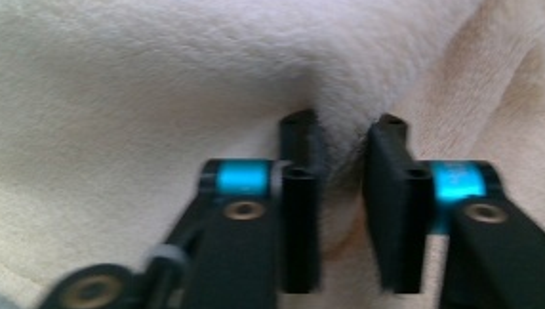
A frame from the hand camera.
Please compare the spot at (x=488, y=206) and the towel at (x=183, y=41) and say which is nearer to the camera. The spot at (x=488, y=206).
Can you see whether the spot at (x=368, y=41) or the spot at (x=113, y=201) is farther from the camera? The spot at (x=113, y=201).
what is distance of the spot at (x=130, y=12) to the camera 9.8 cm.
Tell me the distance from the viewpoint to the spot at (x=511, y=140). 14.7 cm.
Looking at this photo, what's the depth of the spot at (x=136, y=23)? 9.7 cm.
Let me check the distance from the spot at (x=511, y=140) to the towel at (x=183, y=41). 12.2 cm.
